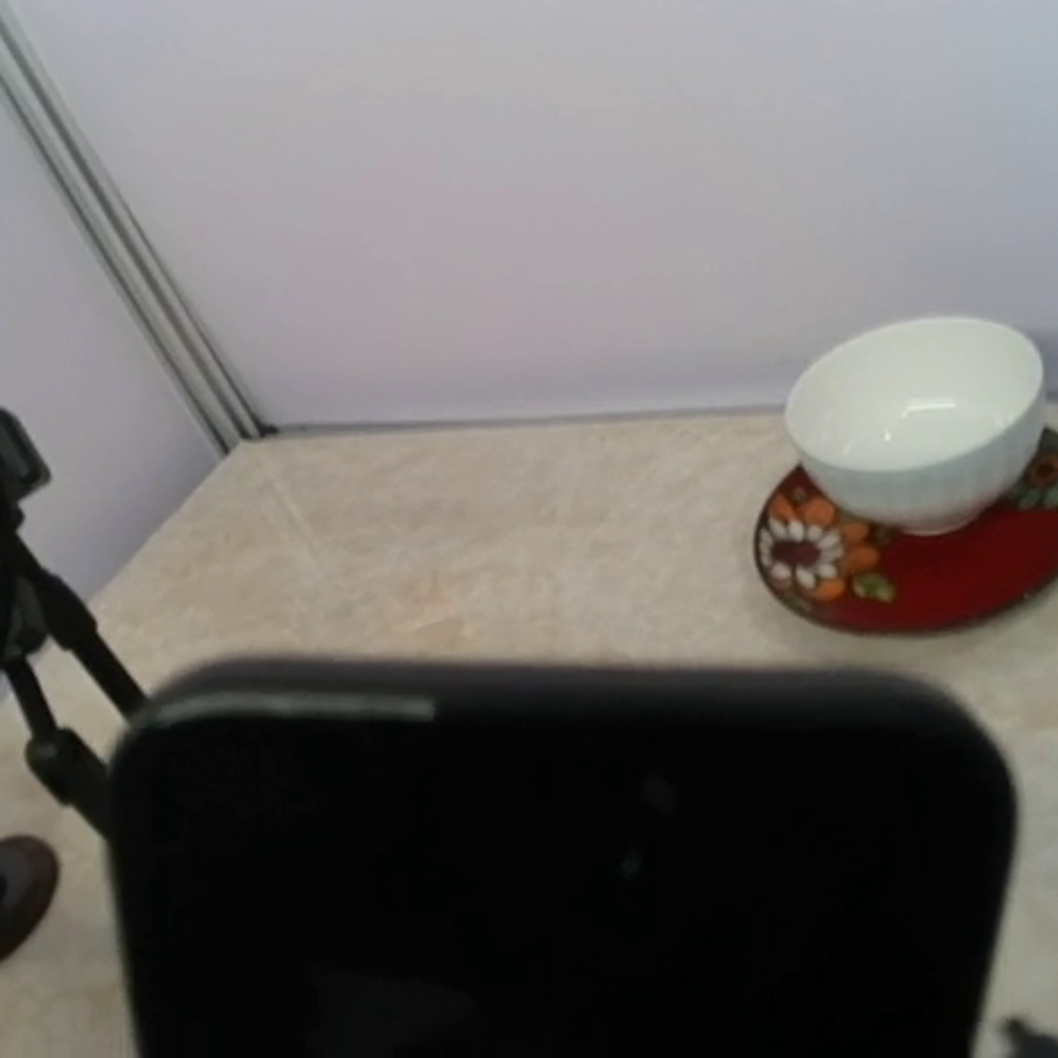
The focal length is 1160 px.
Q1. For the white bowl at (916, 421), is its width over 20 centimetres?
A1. no

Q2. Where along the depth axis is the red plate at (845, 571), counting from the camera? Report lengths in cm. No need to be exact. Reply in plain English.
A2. The distance from the camera to the red plate at (845, 571) is 52 centimetres.

